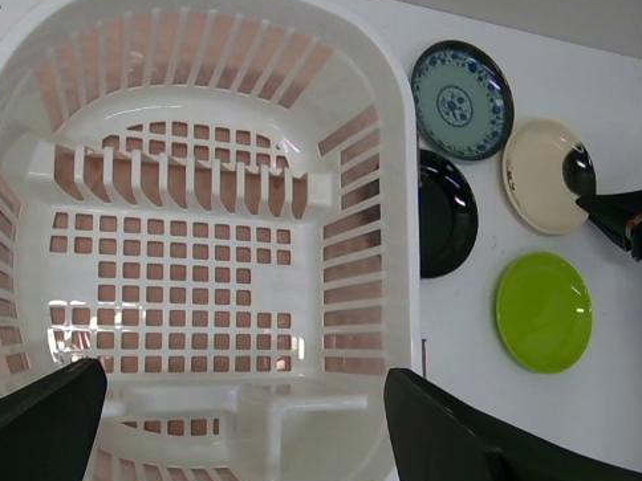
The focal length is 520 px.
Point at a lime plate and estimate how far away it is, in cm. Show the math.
Position in the image: (544, 306)
Edges: (543, 252), (543, 373)
Size in the image = 373 - 252 = 121 px
True size ≈ 15.1 cm
Depth = focal length · true size / size in the image = 520 · 15.1 / 121 = 64.9 cm
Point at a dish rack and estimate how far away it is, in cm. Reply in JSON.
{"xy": [181, 207], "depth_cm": 50.3}
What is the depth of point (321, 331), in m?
0.52
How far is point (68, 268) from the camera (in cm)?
47.2
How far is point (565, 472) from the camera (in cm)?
7.1
